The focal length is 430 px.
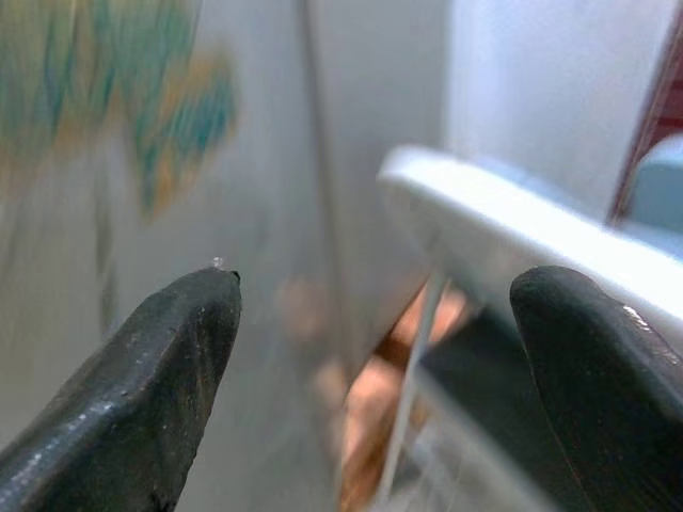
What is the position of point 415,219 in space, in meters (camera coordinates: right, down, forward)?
(0.067, -0.030, 0.394)

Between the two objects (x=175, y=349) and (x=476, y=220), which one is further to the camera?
(x=476, y=220)

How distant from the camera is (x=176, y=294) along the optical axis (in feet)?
0.26

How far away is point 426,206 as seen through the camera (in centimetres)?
34.6

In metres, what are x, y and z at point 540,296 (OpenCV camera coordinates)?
(0.040, 0.009, 0.087)

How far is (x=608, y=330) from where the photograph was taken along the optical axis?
0.227 feet

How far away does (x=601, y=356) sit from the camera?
2.72 inches

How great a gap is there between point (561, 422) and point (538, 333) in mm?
17

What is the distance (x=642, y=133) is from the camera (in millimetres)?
628

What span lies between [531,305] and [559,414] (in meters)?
0.02

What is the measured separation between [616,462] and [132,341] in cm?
7.7

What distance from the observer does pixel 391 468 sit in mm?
800

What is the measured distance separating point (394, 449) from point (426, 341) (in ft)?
0.95

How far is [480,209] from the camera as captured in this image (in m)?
0.29

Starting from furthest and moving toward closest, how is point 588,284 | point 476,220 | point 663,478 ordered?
point 476,220
point 588,284
point 663,478

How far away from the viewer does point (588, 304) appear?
7.6cm

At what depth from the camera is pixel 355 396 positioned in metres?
0.82

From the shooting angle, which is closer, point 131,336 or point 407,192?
point 131,336

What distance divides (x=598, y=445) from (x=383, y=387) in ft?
2.58

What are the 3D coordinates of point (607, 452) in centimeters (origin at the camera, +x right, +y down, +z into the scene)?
(4.2, 3.2, 6.8)

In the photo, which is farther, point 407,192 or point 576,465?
point 407,192

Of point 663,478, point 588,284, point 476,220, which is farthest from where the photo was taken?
point 476,220
